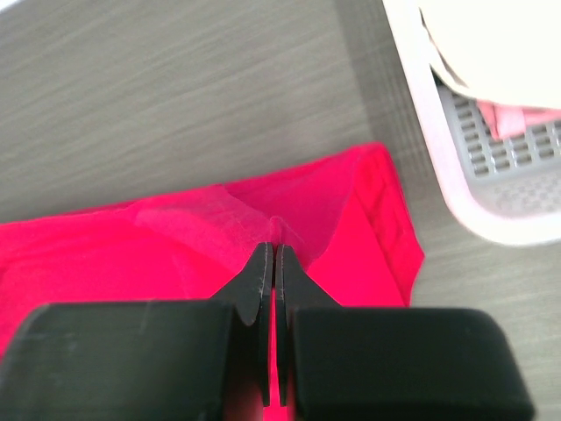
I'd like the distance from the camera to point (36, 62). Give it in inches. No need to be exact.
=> 16 in
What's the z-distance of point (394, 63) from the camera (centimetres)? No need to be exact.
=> 30 cm
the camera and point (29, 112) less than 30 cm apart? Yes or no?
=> No
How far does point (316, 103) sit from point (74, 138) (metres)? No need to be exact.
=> 0.28 m
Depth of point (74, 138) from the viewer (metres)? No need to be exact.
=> 0.40 m
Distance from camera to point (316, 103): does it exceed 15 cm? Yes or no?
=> Yes
